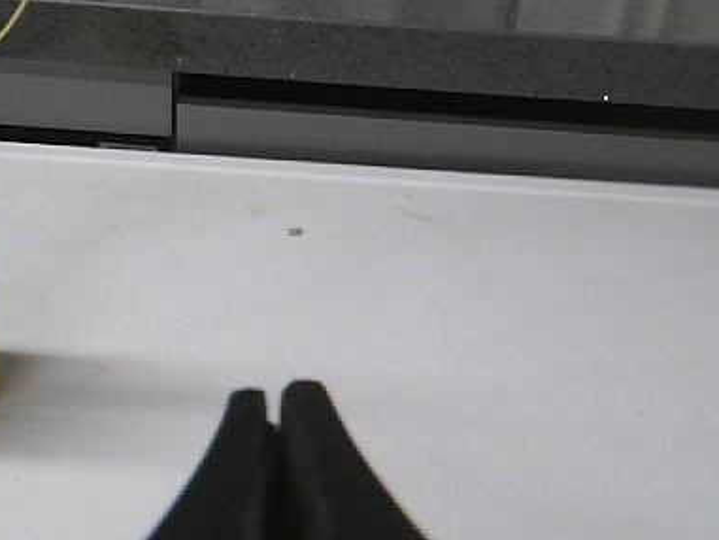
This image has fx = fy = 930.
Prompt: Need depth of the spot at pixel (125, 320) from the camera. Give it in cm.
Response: Around 42.8 centimeters

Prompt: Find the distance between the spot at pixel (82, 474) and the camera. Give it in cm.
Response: Around 34.2 centimeters

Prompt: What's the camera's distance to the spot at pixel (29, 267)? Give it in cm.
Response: Around 45.7 centimeters

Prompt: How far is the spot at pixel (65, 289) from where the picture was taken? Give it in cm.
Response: Around 44.3 centimeters

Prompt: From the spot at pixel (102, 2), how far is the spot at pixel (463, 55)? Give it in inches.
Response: Around 8.5 inches

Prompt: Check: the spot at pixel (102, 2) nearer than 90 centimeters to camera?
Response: Yes

